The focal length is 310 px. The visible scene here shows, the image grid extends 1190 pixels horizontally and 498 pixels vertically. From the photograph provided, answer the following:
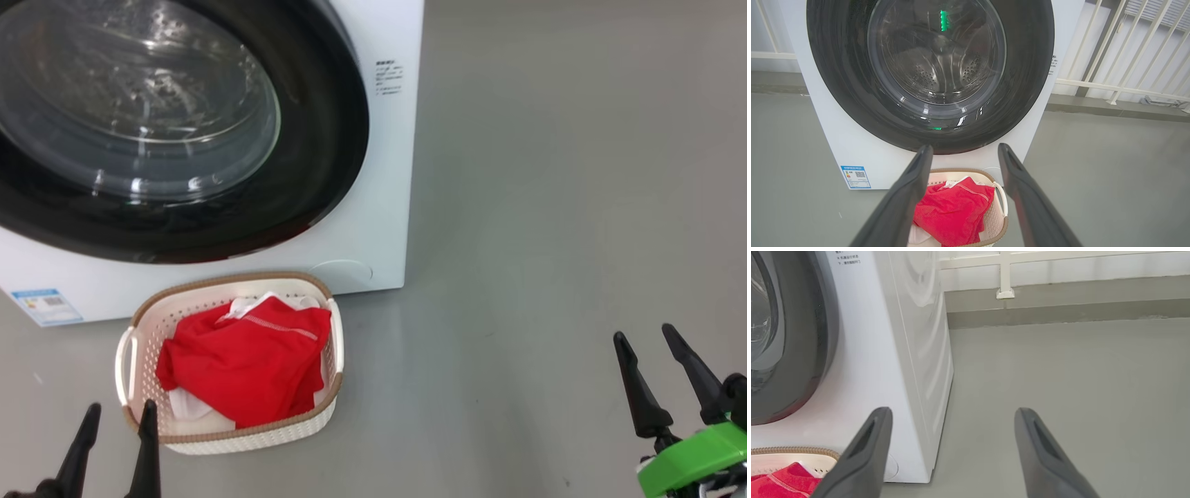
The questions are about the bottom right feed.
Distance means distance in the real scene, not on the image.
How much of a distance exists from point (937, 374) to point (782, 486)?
35.6cm

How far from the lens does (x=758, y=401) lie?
0.440 metres

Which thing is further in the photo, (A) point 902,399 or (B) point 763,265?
(A) point 902,399

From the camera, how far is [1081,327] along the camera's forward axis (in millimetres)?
1056

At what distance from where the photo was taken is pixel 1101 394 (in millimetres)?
778

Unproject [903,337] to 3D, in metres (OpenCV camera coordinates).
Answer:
(-0.101, -0.054, 0.443)

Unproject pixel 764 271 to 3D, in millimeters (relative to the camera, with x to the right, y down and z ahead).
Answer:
(-252, -125, 345)

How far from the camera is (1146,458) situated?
0.613 meters

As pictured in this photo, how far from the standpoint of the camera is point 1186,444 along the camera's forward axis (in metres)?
0.632

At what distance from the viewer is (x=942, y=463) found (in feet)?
2.094

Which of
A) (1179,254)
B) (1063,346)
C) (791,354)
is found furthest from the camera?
(1179,254)

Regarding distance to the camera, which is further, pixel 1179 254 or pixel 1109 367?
pixel 1179 254

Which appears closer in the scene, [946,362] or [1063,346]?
[946,362]

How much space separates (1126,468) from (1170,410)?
21.2cm

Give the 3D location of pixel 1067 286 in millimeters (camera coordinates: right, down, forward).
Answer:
(368, -337, 1212)

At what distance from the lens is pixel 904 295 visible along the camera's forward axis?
1.495 ft

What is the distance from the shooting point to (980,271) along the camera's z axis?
1147 mm

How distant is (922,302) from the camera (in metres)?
0.550

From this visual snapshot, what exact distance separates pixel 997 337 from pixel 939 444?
1.622ft

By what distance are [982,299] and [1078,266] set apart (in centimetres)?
40.2

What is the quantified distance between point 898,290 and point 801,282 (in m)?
0.130

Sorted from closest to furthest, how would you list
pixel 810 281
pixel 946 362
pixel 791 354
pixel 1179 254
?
1. pixel 810 281
2. pixel 791 354
3. pixel 946 362
4. pixel 1179 254

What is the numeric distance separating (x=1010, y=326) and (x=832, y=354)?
2.589 ft
